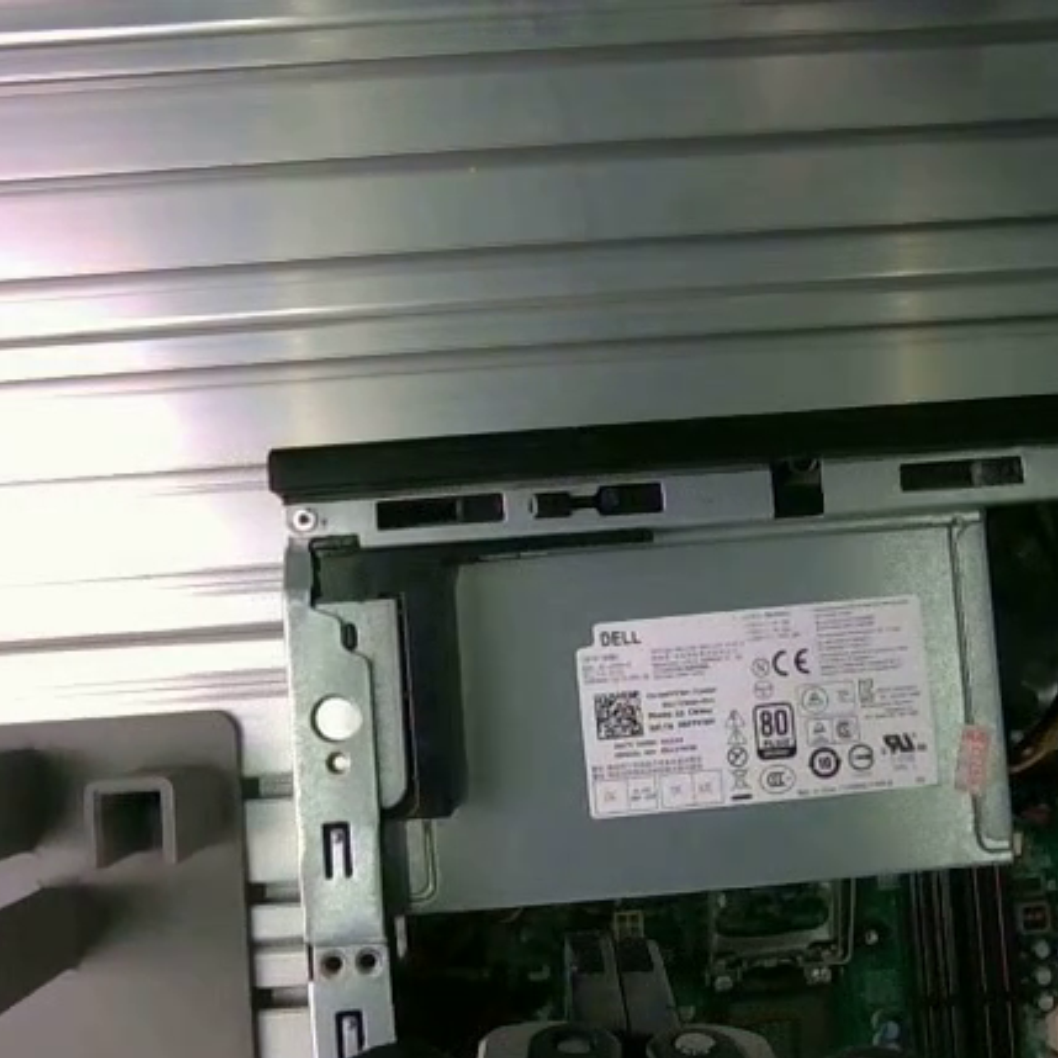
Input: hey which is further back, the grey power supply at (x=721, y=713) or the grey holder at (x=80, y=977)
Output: The grey holder.
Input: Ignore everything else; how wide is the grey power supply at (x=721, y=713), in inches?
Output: ~3.1 in.
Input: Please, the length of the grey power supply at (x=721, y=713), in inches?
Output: ~4.6 in.
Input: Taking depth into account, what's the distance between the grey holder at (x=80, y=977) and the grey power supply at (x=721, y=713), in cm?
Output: ~28.2 cm.
